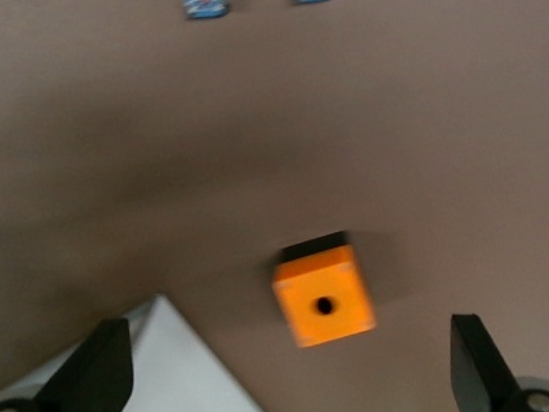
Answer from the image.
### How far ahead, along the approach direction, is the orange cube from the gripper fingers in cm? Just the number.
33.2

